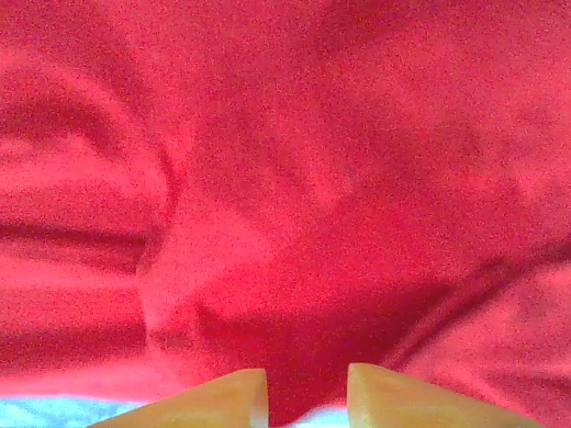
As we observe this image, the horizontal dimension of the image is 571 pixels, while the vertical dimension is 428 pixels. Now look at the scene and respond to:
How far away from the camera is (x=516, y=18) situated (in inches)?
3.64

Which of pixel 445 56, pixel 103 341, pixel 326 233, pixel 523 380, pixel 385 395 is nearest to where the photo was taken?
pixel 385 395

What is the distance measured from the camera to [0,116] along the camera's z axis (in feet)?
0.42

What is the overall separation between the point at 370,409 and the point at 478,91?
0.08m

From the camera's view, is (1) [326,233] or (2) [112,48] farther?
(1) [326,233]

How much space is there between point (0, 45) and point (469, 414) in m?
0.14

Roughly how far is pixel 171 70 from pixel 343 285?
8.3 cm

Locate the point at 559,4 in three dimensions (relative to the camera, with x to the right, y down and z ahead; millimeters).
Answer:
(59, -45, 90)

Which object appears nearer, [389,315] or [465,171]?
[465,171]

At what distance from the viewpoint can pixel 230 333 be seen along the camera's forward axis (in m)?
0.16

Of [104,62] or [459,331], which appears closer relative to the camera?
[104,62]

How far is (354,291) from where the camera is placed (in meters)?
0.14

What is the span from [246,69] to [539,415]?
16.5 centimetres

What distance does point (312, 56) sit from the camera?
4.06 inches

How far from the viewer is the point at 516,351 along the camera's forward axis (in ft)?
0.47

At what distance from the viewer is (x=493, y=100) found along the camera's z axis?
10.4cm

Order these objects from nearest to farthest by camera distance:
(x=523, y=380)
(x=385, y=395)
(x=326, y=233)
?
(x=385, y=395) → (x=326, y=233) → (x=523, y=380)

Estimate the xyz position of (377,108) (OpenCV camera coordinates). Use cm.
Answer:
(2.3, -2.7, 10.8)

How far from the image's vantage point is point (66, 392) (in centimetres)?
20.7

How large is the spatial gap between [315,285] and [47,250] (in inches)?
3.86

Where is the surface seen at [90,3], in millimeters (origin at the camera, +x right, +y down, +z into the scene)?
(-46, -50, 103)

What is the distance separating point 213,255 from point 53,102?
0.06m

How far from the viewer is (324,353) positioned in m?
0.16
